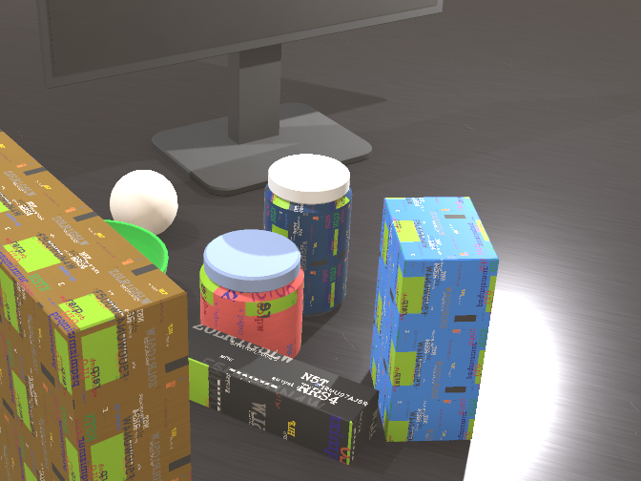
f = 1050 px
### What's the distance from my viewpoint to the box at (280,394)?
77.5cm

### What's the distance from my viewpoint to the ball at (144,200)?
100.1cm

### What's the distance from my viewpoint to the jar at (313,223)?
88.1cm

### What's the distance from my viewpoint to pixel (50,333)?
43.0cm

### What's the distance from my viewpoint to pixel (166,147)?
120.1cm

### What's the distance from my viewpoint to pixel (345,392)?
78.0cm

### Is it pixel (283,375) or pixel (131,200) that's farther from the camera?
pixel (131,200)

